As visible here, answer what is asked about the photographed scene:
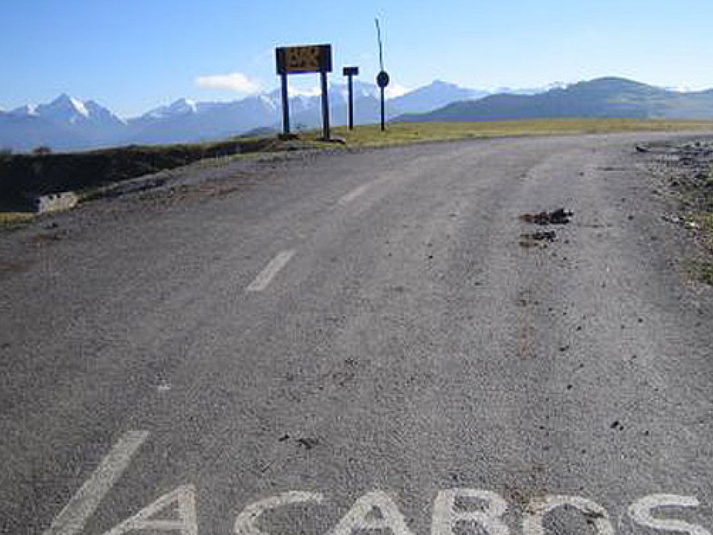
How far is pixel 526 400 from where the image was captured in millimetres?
5409

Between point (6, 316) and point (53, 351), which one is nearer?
point (53, 351)

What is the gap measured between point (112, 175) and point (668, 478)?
48.9m

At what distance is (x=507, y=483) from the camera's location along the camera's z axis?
437cm

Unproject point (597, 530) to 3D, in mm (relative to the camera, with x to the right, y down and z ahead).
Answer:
(1161, 1262, 3906)

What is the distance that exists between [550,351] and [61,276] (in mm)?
5698

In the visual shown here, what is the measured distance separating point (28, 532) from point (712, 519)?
335cm

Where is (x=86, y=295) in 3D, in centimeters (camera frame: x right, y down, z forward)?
(-270, 29, 842)

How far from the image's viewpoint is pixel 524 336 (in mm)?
6679

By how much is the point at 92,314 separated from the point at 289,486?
3943 millimetres

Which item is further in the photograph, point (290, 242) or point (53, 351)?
point (290, 242)

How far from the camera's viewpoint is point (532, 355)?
20.4 feet

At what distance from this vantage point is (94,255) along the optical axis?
34.2 ft

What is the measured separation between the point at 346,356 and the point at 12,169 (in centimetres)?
5686

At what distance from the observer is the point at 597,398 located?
540cm

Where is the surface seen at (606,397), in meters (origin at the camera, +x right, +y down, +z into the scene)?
(1.66, 0.86, 5.41)

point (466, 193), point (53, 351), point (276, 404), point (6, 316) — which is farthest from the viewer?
point (466, 193)

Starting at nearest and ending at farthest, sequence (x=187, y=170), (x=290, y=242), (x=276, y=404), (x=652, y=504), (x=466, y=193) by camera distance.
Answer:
(x=652, y=504)
(x=276, y=404)
(x=290, y=242)
(x=466, y=193)
(x=187, y=170)

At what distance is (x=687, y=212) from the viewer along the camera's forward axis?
40.6 feet

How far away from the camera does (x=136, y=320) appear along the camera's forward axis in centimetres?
746

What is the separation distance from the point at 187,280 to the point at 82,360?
249 cm

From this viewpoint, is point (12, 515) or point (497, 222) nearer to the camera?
point (12, 515)

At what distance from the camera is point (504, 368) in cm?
601
